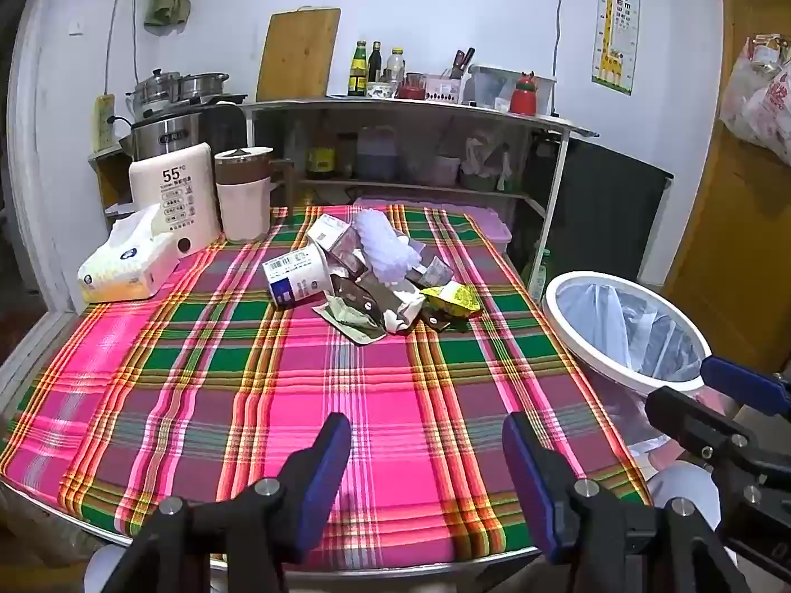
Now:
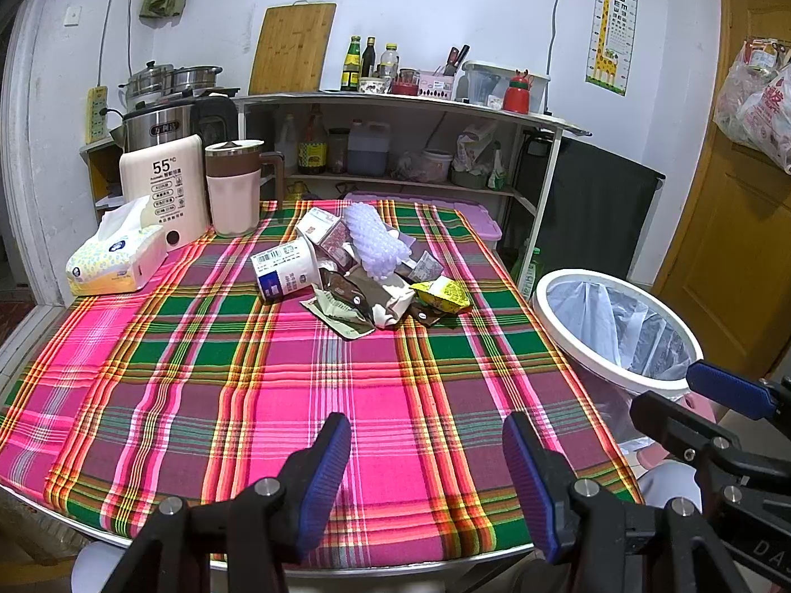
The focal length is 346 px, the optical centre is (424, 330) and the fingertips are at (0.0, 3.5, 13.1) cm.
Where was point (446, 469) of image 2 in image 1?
[457, 472]
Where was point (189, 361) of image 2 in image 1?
[202, 367]
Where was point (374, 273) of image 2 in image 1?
[385, 279]
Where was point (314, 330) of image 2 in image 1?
[326, 336]
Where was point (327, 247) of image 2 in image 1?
[338, 253]
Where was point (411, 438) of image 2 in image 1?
[423, 442]
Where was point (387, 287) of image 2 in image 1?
[398, 292]
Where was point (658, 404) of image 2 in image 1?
[674, 401]
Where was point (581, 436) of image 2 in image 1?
[591, 438]
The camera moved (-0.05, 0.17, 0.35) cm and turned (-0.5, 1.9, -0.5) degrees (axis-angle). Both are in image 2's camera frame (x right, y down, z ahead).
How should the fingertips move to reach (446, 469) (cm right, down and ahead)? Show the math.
In image 1: (457, 472)
Lens distortion: small
With the camera's turn undone = (457, 472) rotated by (0.5, -1.9, 0.5) degrees = (444, 468)
Shift in x = 444 - 446 = -2 px, too small to triangulate
Depth by eye: about 20.5 cm
Right of the camera: about 1.4 cm
Down from the camera: about 8.7 cm
From the fingertips = (right, down, depth) - fingertips = (1.4, 8.7, 20.5) - (0.0, 3.5, 13.1) = (1.4, 5.2, 7.4) cm
If I closed now, would that point be between the fingertips? no
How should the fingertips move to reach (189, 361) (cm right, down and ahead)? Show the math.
In image 1: (202, 367)
Lens distortion: too large to triangulate
Depth by eye: about 24.3 cm
Right of the camera: about -19.9 cm
Down from the camera: about 2.6 cm
From the fingertips = (right, down, depth) - fingertips = (-19.9, 2.6, 24.3) - (0.0, 3.5, 13.1) = (-19.9, -0.9, 11.2) cm
If I closed now, would that point be between the fingertips? no
